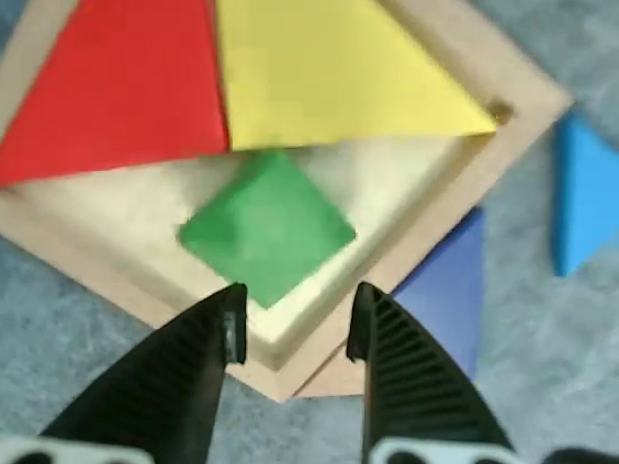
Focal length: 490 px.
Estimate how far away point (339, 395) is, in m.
0.157
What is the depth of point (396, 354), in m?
0.097
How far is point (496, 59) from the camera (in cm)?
12.1
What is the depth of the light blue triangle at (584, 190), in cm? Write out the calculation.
Real span ≈ 4.1 cm
Opposite edges: (584, 119), (584, 261)
Span in the image = 261 − 119 = 142 px
Distance from the camera = focal length × real span ÷ span in the image = 490 × 4.1 ÷ 142 = 14.1 cm
